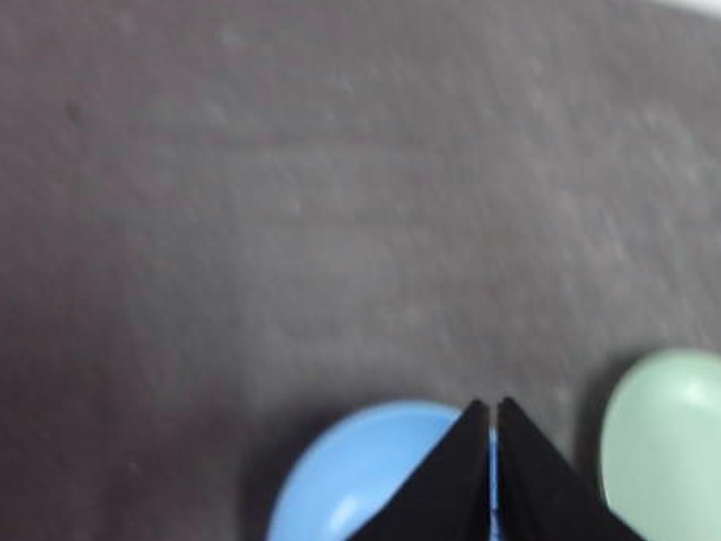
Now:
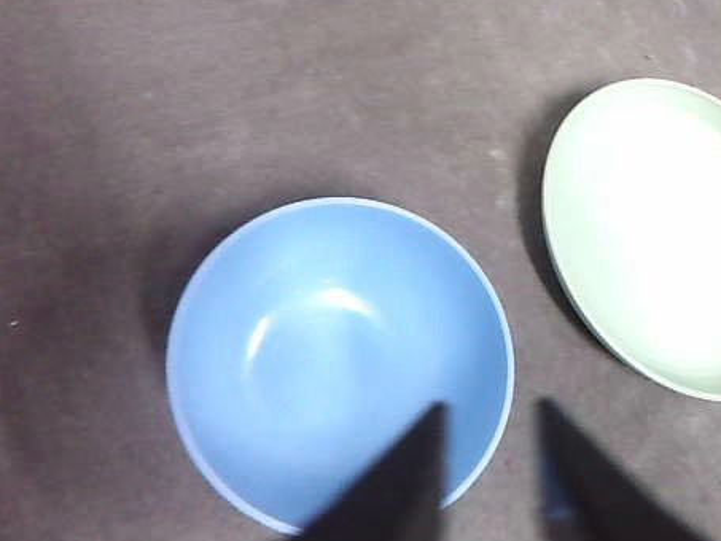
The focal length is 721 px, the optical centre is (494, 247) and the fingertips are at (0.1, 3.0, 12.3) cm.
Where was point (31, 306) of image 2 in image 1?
[150, 455]
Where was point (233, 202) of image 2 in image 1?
[337, 394]
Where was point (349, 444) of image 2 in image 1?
out of view
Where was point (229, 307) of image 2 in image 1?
[325, 492]
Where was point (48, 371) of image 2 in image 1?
[148, 516]
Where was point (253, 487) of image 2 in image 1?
out of view
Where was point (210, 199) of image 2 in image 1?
[319, 390]
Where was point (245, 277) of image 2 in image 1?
[343, 468]
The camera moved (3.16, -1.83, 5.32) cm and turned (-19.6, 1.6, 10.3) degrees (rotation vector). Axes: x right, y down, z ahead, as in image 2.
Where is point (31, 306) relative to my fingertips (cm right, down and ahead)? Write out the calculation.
In image 1: (150, 455)
Lens distortion: small
Corrected for the turn = (150, 455) rotated by (19.6, -1.6, -10.3) degrees = (163, 262)
Shift in x = 163 - 31 = 132 px
Pixels from centre = 163 - 494 = -331 px
Depth = (focal length * move right - pixels from centre * move ahead) / shift = (721 * 3.16 - (-331) * 5.32) / 132 = (2278.36 - (-1760.92)) / 132 = 4039.28 / 132 = 30.6 cm
Right of the camera ~ -19.5 cm
Down from the camera ~ 2.5 cm
From the fingertips = (right, down, depth) - fingertips = (-19.5, 2.5, 30.6) - (0.1, 3.0, 12.3) = (-19.6, -0.5, 18.3) cm
Is that point where the fingertips would close? no
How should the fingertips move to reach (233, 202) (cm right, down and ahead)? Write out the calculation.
In image 1: (337, 394)
Lens distortion: small
Corrected for the turn = (337, 394) rotated by (19.6, -1.6, -10.3) degrees = (325, 174)
Shift in x = 325 - 233 = 92 px
Pixels from centre = 325 - 494 = -169 px
Depth = (focal length * move right - pixels from centre * move ahead) / shift = (721 * 3.16 - (-169) * 5.32) / 92 = (2278.36 - (-899.08)) / 92 = 3177.44 / 92 = 34.5 cm
Right of the camera = (x - centre x) * depth / focal length = (233 - 494) * 34.5 / 721 = -12.5 cm
Down from the camera = (y - centre y) * depth / focal length = (202 - 247) * 34.5 / 721 = -2.2 cm
From the fingertips = (right, down, depth) - fingertips = (-12.5, -2.2, 34.5) - (0.1, 3.0, 12.3) = (-12.6, -5.2, 22.2) cm
Is that point where the fingertips would close? no
